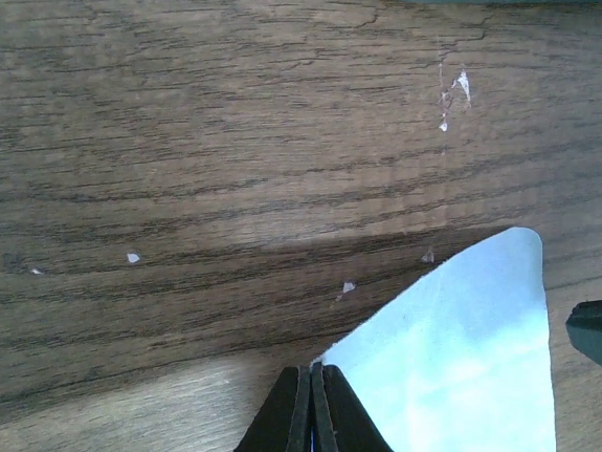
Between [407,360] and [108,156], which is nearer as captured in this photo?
[108,156]

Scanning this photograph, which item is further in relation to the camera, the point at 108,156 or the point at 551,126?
the point at 551,126

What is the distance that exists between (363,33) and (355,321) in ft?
0.32

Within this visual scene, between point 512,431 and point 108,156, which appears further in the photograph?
point 512,431

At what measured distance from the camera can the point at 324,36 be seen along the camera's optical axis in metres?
0.13

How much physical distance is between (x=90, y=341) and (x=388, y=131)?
114 mm

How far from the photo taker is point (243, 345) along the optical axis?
129 mm

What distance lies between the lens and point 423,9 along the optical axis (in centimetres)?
14.3

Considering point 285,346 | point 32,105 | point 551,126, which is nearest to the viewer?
point 32,105

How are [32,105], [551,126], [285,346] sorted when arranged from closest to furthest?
[32,105]
[285,346]
[551,126]

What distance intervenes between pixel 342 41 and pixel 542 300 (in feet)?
0.43

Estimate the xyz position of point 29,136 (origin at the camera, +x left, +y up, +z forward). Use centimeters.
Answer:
(7.1, 2.3, 10.8)

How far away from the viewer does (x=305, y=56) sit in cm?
13.0

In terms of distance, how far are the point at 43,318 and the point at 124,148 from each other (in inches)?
2.01

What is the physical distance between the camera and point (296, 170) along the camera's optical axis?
0.13 meters

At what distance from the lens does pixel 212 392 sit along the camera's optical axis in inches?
4.98

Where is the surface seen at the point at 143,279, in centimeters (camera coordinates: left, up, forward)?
(4.5, -1.5, 11.9)

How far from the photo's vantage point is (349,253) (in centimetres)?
13.9

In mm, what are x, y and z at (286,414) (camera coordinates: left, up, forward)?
(2, -31, 67)

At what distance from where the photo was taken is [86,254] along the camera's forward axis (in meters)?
0.11

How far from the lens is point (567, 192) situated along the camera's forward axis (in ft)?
0.56

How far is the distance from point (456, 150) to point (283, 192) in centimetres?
6.8

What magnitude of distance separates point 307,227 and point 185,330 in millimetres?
49
